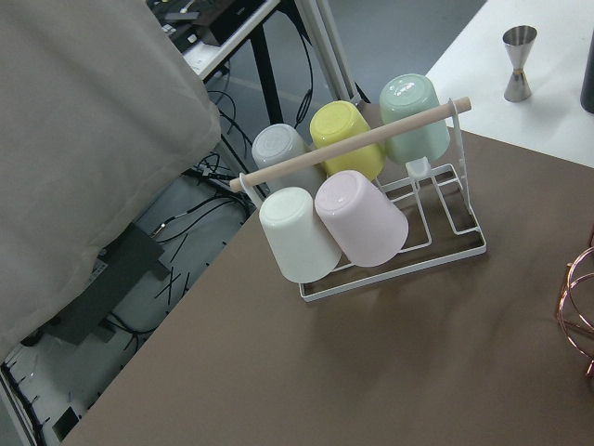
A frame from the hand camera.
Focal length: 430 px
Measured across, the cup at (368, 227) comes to 6.4 centimeters.
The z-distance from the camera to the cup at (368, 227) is 41.4 centimeters.
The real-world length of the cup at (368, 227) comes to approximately 10.2 centimeters.
